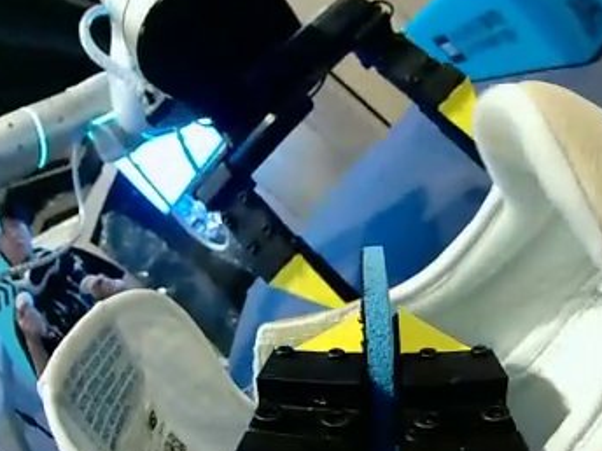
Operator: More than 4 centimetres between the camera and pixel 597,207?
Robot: yes
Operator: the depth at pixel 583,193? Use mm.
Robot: 61
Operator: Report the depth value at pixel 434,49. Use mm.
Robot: 506
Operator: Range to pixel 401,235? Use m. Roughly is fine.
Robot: 0.38
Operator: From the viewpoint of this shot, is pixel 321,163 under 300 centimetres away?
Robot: yes
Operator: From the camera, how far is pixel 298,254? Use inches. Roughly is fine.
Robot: 6
